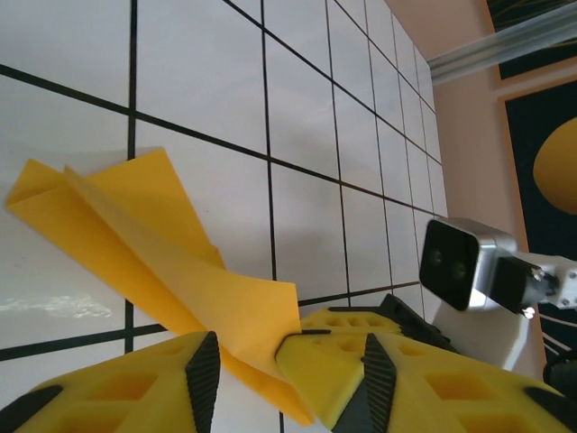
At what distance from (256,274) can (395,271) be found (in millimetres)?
230

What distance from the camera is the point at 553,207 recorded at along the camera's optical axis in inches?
23.79

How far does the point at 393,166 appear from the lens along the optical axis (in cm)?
44.4

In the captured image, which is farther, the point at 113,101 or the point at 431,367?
the point at 113,101

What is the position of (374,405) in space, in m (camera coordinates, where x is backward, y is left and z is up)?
(-0.085, -0.021, -0.045)

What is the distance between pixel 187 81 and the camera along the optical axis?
0.197 metres

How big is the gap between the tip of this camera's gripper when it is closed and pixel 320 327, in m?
0.085

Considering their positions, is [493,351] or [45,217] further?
[493,351]

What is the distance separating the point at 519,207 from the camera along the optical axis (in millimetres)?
630

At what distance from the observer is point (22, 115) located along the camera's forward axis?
131 mm

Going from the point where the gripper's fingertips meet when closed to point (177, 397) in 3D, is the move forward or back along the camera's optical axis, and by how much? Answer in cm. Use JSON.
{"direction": "back", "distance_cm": 2.9}

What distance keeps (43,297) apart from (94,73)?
96mm

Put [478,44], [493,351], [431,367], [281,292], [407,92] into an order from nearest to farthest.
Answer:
[431,367] → [281,292] → [493,351] → [407,92] → [478,44]

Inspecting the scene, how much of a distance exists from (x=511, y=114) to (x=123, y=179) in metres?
0.722

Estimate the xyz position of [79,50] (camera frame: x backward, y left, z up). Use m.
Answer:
(-0.151, 0.089, 0.072)

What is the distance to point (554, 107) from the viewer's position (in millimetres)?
622

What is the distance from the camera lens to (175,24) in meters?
0.195

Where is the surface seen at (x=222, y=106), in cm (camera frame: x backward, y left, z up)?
(-21.6, 3.9, 6.8)

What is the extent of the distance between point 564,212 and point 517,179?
0.090 meters

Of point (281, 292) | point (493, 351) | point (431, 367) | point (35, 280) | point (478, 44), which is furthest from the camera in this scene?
point (478, 44)

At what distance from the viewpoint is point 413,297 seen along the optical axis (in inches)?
17.25

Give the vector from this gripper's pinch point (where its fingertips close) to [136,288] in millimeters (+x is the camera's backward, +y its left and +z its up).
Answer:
(-63, 68, 4)

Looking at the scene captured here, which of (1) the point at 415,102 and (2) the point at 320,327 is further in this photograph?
(1) the point at 415,102

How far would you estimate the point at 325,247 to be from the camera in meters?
0.290

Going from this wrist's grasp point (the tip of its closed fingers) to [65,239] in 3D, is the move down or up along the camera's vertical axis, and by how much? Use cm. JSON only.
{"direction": "up", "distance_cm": 2.6}

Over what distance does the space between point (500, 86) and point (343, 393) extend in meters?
0.728

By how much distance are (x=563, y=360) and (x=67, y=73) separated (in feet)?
0.982
